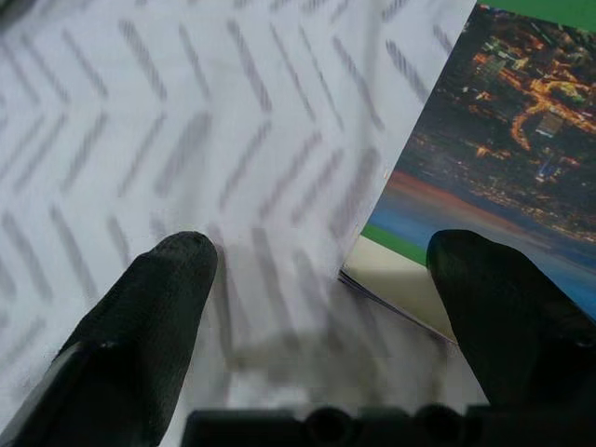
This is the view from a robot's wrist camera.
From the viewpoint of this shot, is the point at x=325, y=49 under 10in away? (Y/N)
Y
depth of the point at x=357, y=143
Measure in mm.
Close to 124mm.
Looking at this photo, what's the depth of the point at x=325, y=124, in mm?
The depth is 128mm.
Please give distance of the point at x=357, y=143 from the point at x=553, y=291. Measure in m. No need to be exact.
Around 0.07m, point to point.
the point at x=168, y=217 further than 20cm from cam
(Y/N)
N
